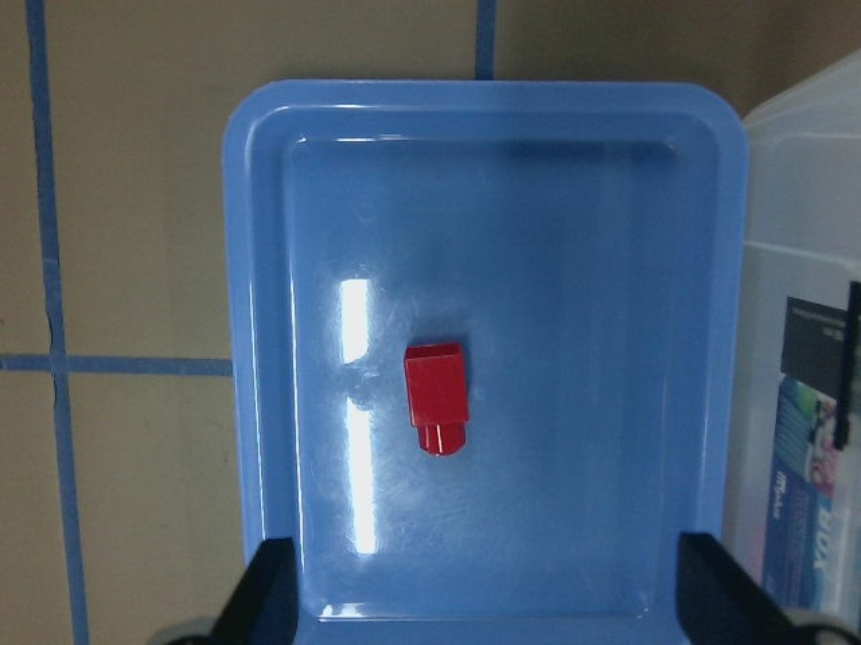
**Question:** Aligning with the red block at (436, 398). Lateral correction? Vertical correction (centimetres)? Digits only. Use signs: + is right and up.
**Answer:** -1.1, 0.4

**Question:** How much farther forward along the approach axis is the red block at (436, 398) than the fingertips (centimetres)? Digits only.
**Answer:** 15.6

